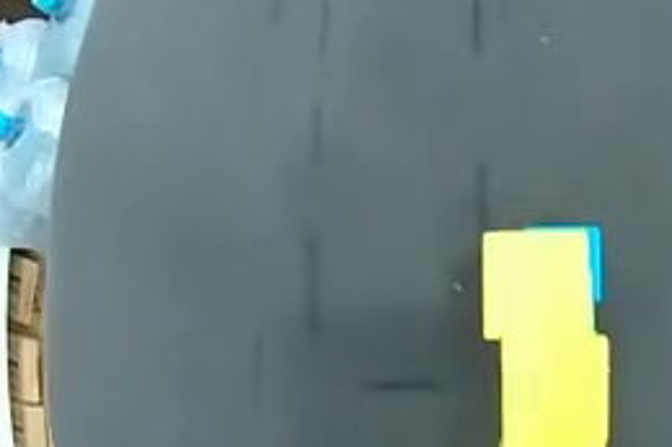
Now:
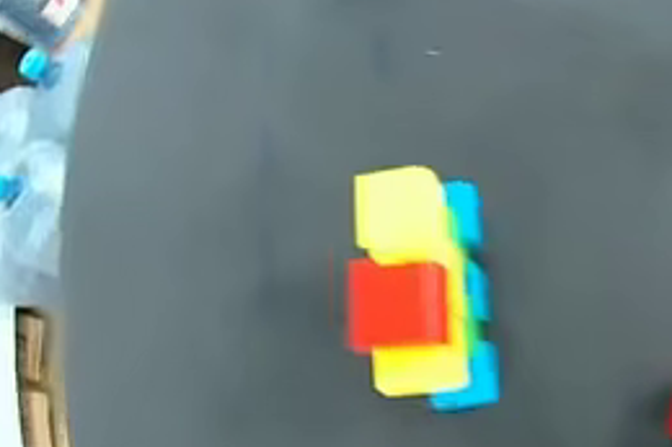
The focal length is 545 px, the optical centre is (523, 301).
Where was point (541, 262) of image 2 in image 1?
[666, 331]
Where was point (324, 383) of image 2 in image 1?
out of view
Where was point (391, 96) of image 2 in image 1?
[490, 90]
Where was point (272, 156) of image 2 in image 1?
[326, 147]
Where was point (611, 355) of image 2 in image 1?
out of view
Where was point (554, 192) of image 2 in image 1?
out of view
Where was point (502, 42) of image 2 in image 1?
[636, 42]
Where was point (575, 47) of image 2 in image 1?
out of view
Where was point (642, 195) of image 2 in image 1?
out of view
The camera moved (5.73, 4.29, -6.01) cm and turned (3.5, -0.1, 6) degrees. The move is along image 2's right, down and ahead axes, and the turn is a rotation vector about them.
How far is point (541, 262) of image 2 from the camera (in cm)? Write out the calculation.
In image 1: (666, 331)
Lens distortion: small
Without the rotation = (666, 331) rotated by (-3.5, 0.1, -6) degrees = (672, 349)
Shift in x = 672 - 541 = 131 px
Pixels from centre = 672 - 523 = 149 px
Depth = (focal length · move right - pixels from centre · move ahead) / shift = (545 · 5.73 - 149 · (-6.01)) / 131 = (3122.85 - (-895.49)) / 131 = 4018.34 / 131 = 30.7 cm
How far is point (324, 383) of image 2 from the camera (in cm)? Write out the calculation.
In image 1: out of view, so can't triangulate
Depth ≈ 30.1 cm
